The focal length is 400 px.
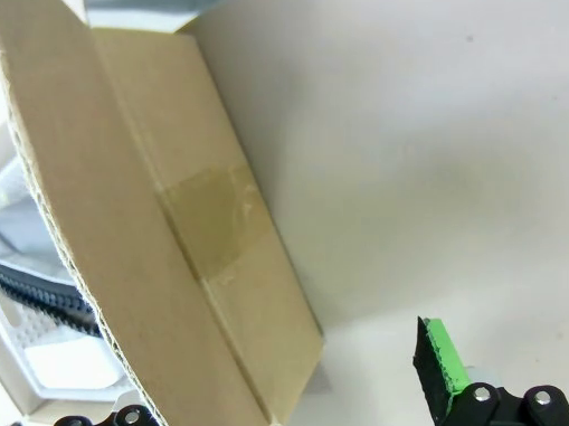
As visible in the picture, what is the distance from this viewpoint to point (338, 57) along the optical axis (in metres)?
0.25

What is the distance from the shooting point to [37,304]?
0.28 meters

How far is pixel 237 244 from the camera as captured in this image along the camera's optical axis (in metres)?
0.24

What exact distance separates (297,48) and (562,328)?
26.9cm

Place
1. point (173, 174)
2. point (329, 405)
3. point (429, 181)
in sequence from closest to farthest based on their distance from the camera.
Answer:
point (173, 174) < point (429, 181) < point (329, 405)

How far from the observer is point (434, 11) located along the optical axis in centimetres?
21.9

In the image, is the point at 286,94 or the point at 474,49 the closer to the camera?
the point at 474,49

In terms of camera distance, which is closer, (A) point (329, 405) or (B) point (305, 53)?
(B) point (305, 53)

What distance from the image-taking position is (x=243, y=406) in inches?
7.29

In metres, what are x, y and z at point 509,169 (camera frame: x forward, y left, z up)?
(0.229, -0.140, 0.029)

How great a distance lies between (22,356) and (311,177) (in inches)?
13.94

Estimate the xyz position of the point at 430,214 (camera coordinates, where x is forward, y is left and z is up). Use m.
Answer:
(0.255, -0.095, 0.000)

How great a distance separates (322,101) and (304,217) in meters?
0.08

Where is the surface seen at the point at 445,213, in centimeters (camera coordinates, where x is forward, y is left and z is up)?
(25.2, -10.4, 0.1)

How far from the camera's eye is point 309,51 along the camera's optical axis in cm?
25.4

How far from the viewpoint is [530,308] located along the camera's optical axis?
24.5 centimetres

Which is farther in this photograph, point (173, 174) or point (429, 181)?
point (429, 181)

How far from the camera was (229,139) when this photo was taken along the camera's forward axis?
0.898 ft

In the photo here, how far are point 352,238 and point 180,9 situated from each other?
21.2cm

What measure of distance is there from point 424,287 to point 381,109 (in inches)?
4.92

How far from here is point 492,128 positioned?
0.23m

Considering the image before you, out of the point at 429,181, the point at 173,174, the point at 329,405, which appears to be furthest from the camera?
the point at 329,405
